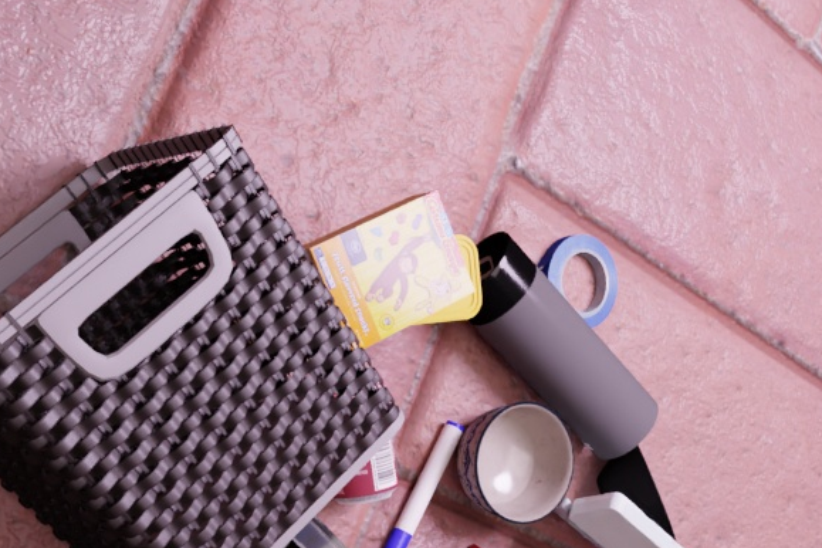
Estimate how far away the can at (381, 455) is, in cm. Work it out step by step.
Edges: (392, 400), (336, 501)
True size across the line of sight: about 10.2 cm
Apparent size = sqrt((392 - 336)^2 + (501 - 400)^2) = 115 px
Focal length: about 1300 px
Depth = focal length * true size / apparent size = 1300 * 10.2 / 115 = 115.3 cm
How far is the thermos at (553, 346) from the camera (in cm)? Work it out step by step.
Edges: (478, 245), (647, 435)
True size across the line of sight: about 24.6 cm
Apparent size = sqrt((647 - 478)^2 + (435 - 245)^2) = 254 px
Depth = focal length * true size / apparent size = 1300 * 24.6 / 254 = 125.9 cm
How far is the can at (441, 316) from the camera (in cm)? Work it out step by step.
Edges: (318, 267), (479, 258)
True size across the line of sight: about 14.1 cm
Apparent size = sqrt((479 - 318)^2 + (267 - 258)^2) = 161 px
Depth = focal length * true size / apparent size = 1300 * 14.1 / 161 = 113.9 cm
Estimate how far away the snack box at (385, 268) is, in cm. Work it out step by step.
Edges: (336, 305), (473, 243)
True size across the line of sight: about 12.2 cm
Apparent size = sqrt((473 - 336)^2 + (305 - 243)^2) = 150 px
Depth = focal length * true size / apparent size = 1300 * 12.2 / 150 = 105.7 cm
